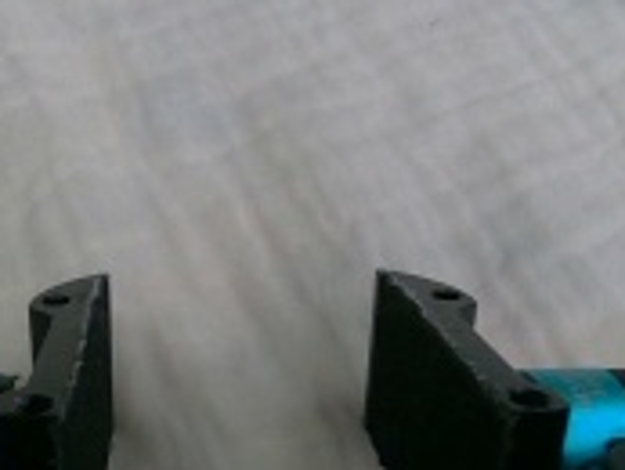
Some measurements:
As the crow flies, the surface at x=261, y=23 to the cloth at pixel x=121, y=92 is 28 mm.
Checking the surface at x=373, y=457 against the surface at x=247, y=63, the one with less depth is the surface at x=373, y=457.
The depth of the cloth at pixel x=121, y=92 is 134 mm.
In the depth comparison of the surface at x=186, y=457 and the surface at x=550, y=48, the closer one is the surface at x=186, y=457.
